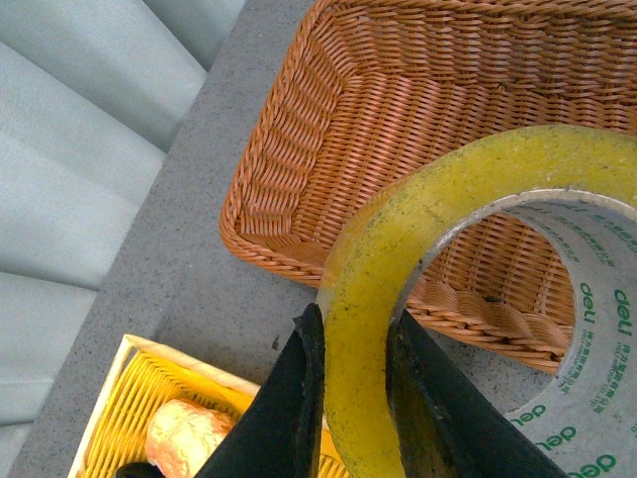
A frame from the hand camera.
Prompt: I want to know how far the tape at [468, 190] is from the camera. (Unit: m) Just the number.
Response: 0.091

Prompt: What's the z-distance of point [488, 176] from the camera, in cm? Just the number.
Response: 9.1

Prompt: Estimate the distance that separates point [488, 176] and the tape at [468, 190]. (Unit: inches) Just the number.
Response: 0.2

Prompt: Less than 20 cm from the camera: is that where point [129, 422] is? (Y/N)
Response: N

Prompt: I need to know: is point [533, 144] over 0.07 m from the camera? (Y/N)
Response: Y

